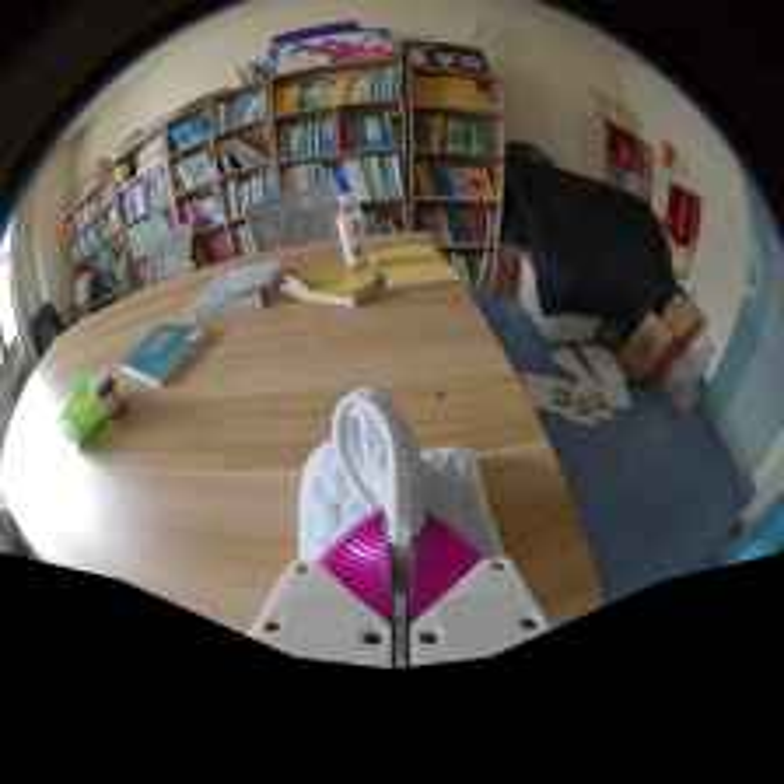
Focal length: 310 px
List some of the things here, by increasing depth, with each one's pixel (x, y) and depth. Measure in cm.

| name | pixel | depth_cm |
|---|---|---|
| teal book | [166, 348] | 54.3 |
| white bottle | [348, 218] | 63.1 |
| gray book | [243, 288] | 65.0 |
| yellow book | [323, 285] | 66.7 |
| yellow book | [411, 267] | 72.8 |
| gray chair | [302, 215] | 134.8 |
| black cloth | [600, 250] | 138.1 |
| gray chair | [169, 257] | 159.9 |
| wooden bookshelf | [397, 211] | 178.2 |

